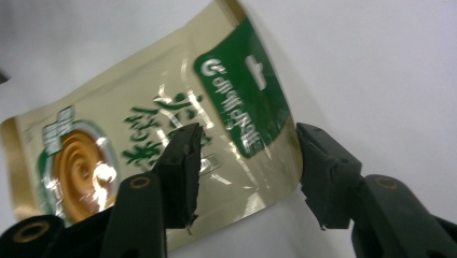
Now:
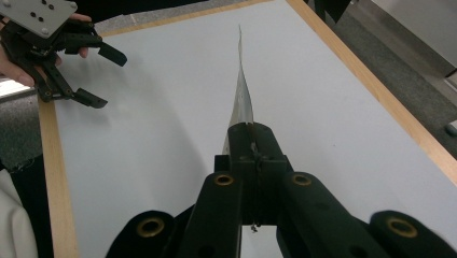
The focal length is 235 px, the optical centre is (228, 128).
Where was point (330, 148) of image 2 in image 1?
out of view
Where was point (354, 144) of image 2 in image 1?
out of view
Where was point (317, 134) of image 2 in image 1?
out of view
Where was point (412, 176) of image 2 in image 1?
out of view
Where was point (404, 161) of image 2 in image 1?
out of view
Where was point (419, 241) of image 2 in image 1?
on the gripper
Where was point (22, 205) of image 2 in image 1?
out of view
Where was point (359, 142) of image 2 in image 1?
out of view
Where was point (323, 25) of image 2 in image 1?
out of view
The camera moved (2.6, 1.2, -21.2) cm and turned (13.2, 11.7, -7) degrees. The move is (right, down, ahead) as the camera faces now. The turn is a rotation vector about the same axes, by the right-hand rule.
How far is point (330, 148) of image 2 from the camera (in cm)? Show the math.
Match in image 1: out of view, so can't triangulate
Depth by eye ≈ 36.1 cm
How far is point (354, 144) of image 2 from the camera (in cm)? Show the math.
Match in image 1: out of view, so can't triangulate
Depth by eye ≈ 36.7 cm
